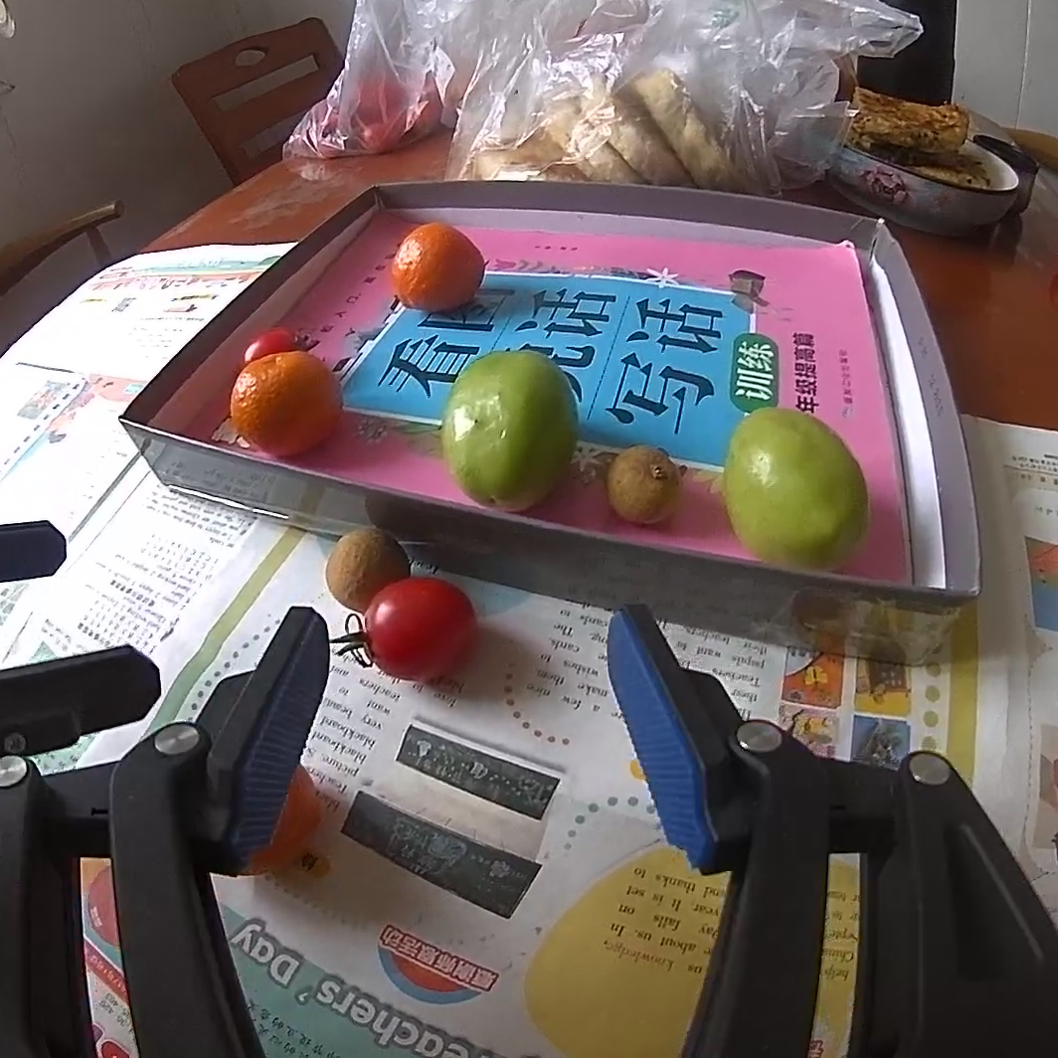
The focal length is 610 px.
* **the loose tomato located at (420,625) span across:** 0.031m
* **nearest pick (the box located at (729,561), the pink book located at (826,302)):** the box
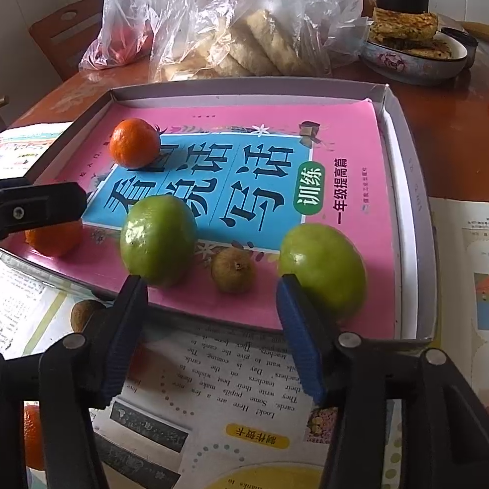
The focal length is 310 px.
* **the brown fruit located at (232,270) span across:** 0.023m
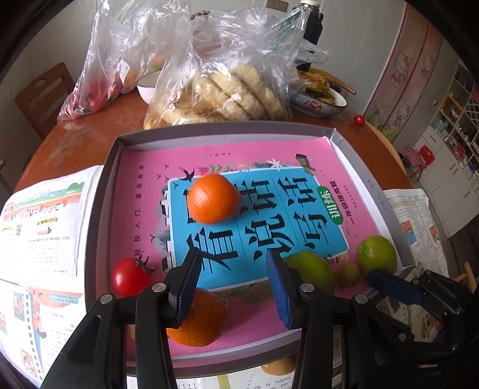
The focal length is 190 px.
* **the blurred small orange located at (214,199) span across:** 0.042m
